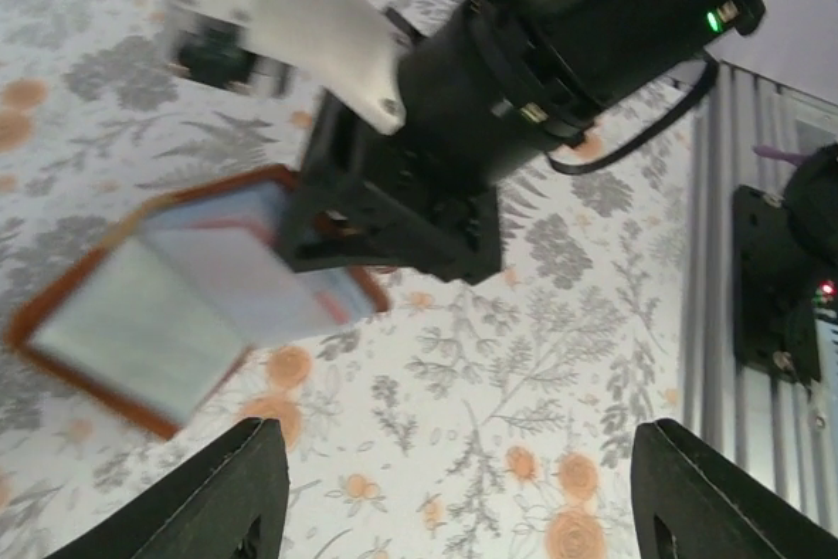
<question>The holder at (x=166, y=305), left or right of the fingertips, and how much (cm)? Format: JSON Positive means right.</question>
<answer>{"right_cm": -13.8}</answer>
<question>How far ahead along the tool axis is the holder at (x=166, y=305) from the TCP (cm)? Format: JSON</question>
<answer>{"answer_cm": 17.3}</answer>
